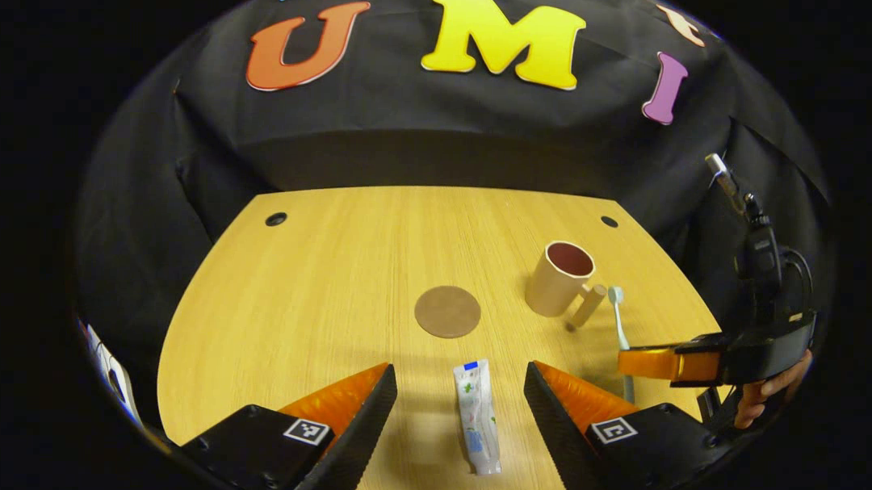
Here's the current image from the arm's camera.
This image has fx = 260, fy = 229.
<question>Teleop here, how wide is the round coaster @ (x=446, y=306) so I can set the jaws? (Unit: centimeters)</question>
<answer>About 8.8 cm, judging by the image.</answer>
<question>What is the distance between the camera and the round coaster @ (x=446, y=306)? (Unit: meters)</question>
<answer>The depth is 0.351 m.</answer>
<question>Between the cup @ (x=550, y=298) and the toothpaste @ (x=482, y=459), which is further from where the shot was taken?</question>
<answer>The cup, it's more distant.</answer>
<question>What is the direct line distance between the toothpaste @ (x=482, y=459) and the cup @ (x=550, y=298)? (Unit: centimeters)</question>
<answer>About 24.0 cm.</answer>
